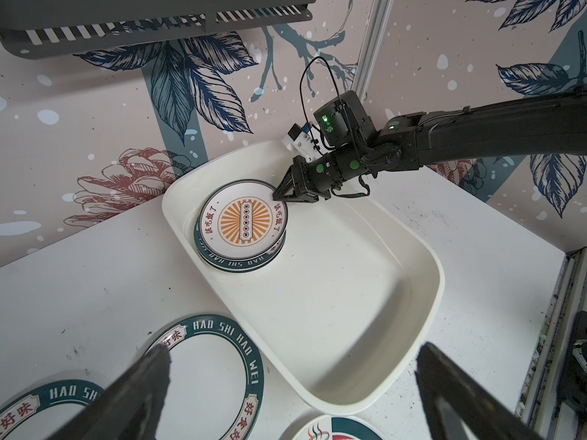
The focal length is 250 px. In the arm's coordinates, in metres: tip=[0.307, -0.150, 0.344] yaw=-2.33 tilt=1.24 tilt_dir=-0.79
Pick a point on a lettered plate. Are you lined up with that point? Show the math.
Lettered plate: at (207, 379)
Where the gripper would land if lowered straight down: (269, 439)
Gap right in the picture ~ -0.093 m
Gap up in the picture ~ 0.062 m
Picture right, in the arm's axes = (cos(yaw), sin(yaw)) = (cos(-2.33), sin(-2.33)) = (-0.688, -0.725)
Picture up, in the arm's axes = (-sin(yaw), cos(yaw)) = (0.725, -0.688)
Move = gap right * picture right + gap up * picture up = -0.093 * (-0.688, -0.725) + 0.062 * (0.725, -0.688) = (0.109, 0.025) m
Target = tip + move = (0.307, -0.150) + (0.109, 0.025) = (0.416, -0.125) m
Distance to move = sqrt(0.109**2 + 0.025**2) = 0.112 m
Lined up (within 0.02 m)? 0.112 >= 0.02, so no
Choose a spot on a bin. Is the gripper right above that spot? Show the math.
Bin: at (343, 302)
Where the gripper would land if lowered straight down: (269, 439)
Gap right in the picture ~ 0.122 m
Gap up in the picture ~ 0.176 m
Picture right, in the arm's axes = (cos(yaw), sin(yaw)) = (cos(-2.33), sin(-2.33)) = (-0.688, -0.725)
Picture up, in the arm's axes = (-sin(yaw), cos(yaw)) = (0.725, -0.688)
Move = gap right * picture right + gap up * picture up = 0.122 * (-0.688, -0.725) + 0.176 * (0.725, -0.688) = (0.044, -0.210) m
Target = tip + move = (0.307, -0.150) + (0.044, -0.210) = (0.351, -0.360) m
Distance to move = sqrt(0.044**2 + (-0.210)**2) = 0.215 m
Lined up (within 0.02 m)? 0.215 >= 0.02, so no
